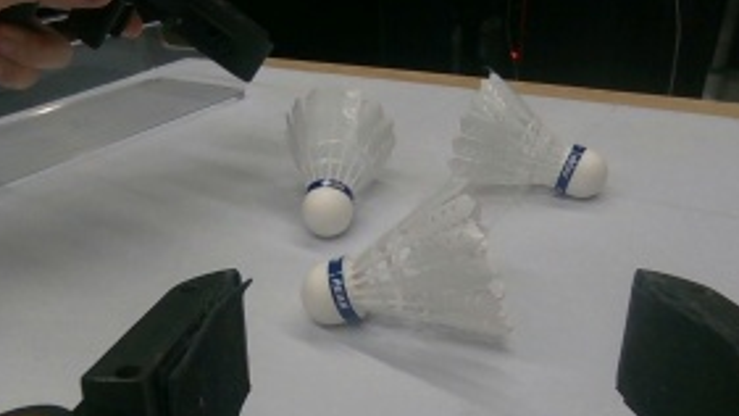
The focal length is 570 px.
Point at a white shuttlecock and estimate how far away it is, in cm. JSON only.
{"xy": [340, 127], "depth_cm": 30.6}
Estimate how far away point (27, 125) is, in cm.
38.4
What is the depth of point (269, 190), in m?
0.349
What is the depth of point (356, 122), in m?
0.307
